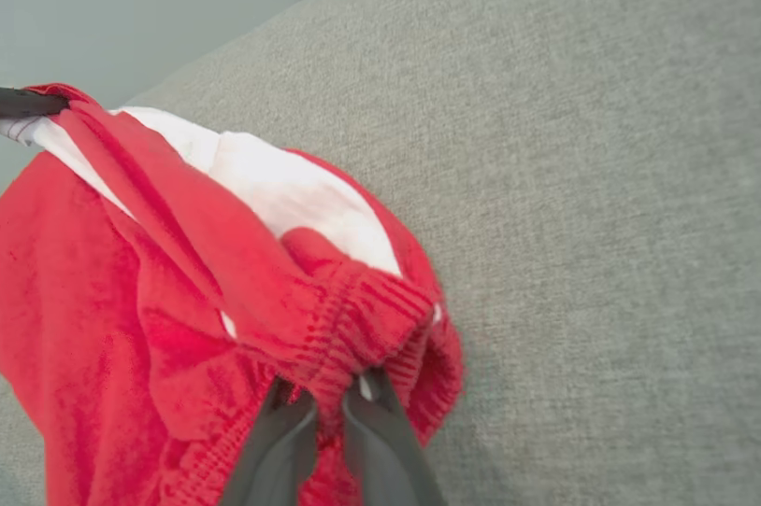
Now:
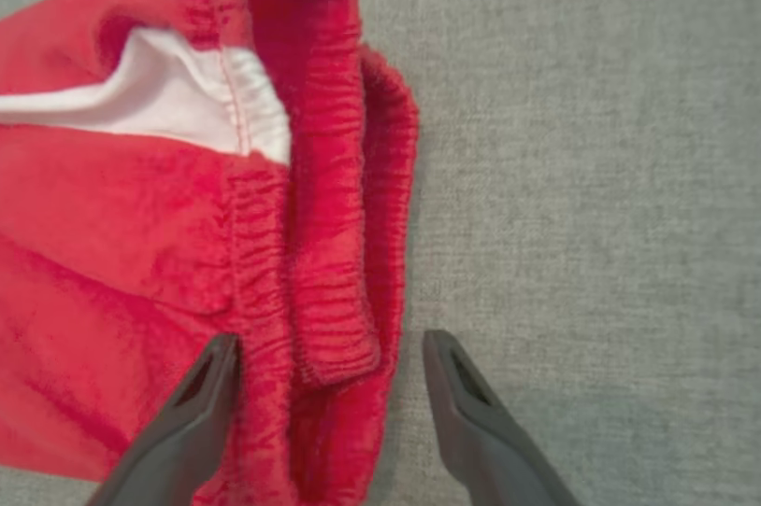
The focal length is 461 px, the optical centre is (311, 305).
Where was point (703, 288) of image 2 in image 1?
[513, 503]
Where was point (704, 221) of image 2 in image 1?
[509, 437]
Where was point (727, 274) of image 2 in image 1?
[533, 489]
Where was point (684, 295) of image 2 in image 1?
out of view
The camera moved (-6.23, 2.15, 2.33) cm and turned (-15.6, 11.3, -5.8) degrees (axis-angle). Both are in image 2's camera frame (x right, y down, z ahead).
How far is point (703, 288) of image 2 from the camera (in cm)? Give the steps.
Same point in image 1: (513, 503)
Lens distortion: too large to triangulate
Estimated depth ≈ 9.5 cm
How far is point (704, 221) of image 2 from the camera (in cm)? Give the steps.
Same point in image 1: (509, 437)
Lens distortion: too large to triangulate
Estimated depth ≈ 9.7 cm
